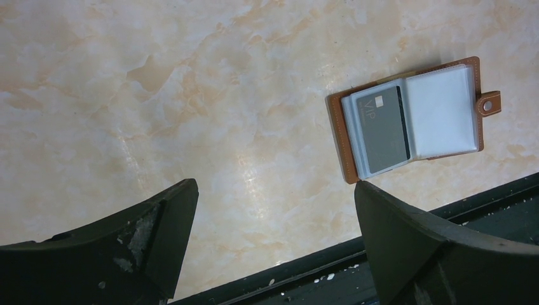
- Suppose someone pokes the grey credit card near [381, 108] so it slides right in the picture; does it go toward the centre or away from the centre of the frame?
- Away from the centre
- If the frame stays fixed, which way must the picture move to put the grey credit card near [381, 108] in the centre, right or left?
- Left
